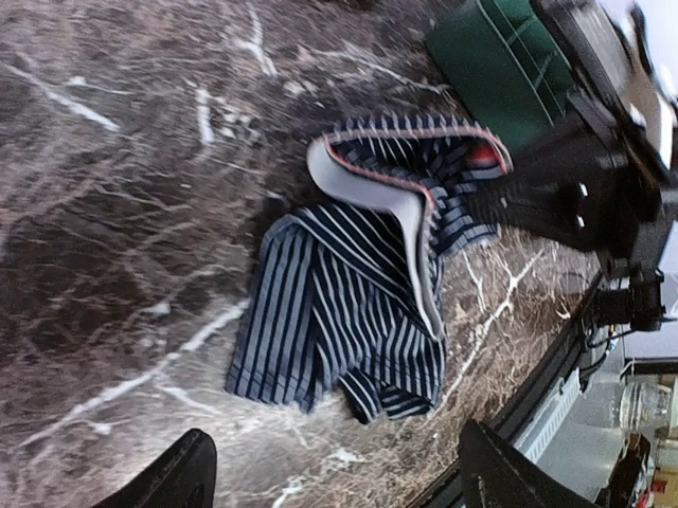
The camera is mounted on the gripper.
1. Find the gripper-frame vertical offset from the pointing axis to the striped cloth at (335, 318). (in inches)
1.2 down
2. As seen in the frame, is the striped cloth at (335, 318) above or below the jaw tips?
above
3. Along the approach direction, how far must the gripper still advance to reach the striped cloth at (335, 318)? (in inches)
4.5
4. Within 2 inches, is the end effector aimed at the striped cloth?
yep
